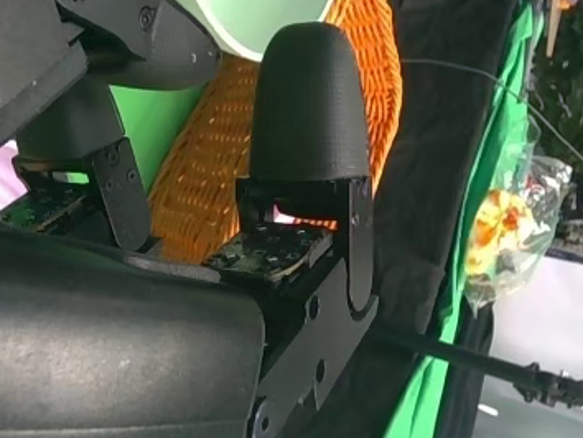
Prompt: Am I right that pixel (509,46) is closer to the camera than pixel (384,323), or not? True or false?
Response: false

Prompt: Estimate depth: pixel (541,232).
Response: approximately 1.097 m

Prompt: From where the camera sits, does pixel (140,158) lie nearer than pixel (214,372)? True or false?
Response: false

